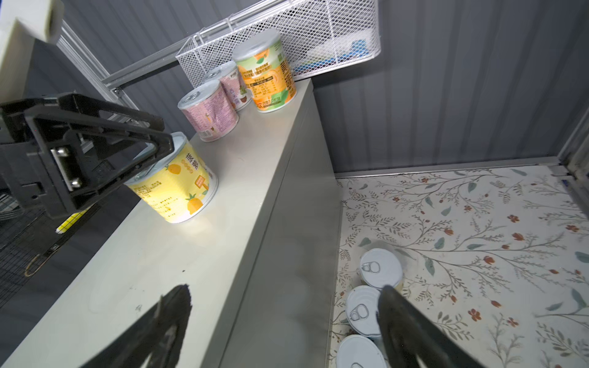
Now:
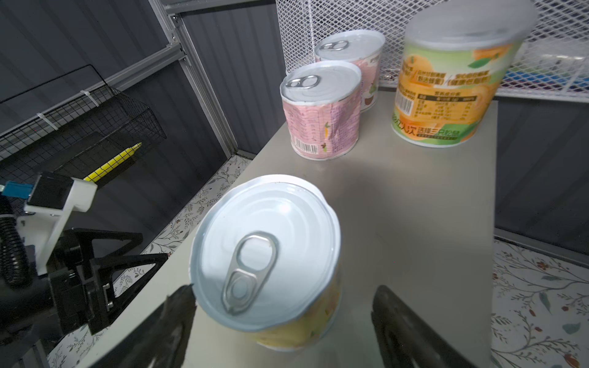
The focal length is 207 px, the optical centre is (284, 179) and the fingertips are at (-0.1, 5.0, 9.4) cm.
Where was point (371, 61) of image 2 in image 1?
[231, 76]
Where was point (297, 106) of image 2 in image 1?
[186, 109]
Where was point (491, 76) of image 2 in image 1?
[271, 64]
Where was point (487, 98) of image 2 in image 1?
[279, 76]
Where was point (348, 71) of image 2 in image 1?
[215, 84]
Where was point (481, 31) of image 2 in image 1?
[256, 45]
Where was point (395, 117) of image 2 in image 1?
[254, 102]
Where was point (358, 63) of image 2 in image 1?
[222, 79]
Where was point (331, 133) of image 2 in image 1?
[213, 119]
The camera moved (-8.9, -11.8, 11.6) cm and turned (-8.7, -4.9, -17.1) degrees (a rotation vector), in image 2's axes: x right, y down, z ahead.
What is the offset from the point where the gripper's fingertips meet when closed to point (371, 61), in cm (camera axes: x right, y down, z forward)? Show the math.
Same point in image 1: (231, 76)
Lens distortion: small
Corrected for the turn = (231, 76) rotated by (8.7, 4.9, 17.1) degrees = (285, 25)
Shift in x = 285 - 371 = -86 px
Pixels from centre = 285 - 284 = 1 px
Depth = (focal length * move right - pixels from centre * move ahead) / shift = (207 * (-8.9) - 1 * 11.6) / (-86) = (-1842.3 - 11.6) / (-86) = -1853.9 / (-86) = 21.6 cm
Right of the camera ~ 9.1 cm
Down from the camera ~ -11.6 cm
From the fingertips = (right, down, depth) - fingertips = (9.1, -11.6, 21.6) - (-0.1, 5.0, 9.4) = (9.2, -16.6, 12.2) cm
Between the fingers? no
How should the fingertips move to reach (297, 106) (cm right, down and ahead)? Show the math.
Same point in image 1: (186, 109)
Lens distortion: small
Corrected for the turn = (186, 109) rotated by (8.7, 4.9, 17.1) degrees = (231, 50)
Shift in x = 231 - 297 = -66 px
Pixels from centre = 231 - 284 = -53 px
Depth = (focal length * move right - pixels from centre * move ahead) / shift = (207 * (-8.9) - (-53) * 11.6) / (-66) = (-1842.3 - (-614.8)) / (-66) = -1227.5 / (-66) = 18.6 cm
Right of the camera ~ 1.2 cm
Down from the camera ~ -6.1 cm
From the fingertips = (right, down, depth) - fingertips = (1.2, -6.1, 18.6) - (-0.1, 5.0, 9.4) = (1.3, -11.1, 9.2) cm
Between the fingers? no
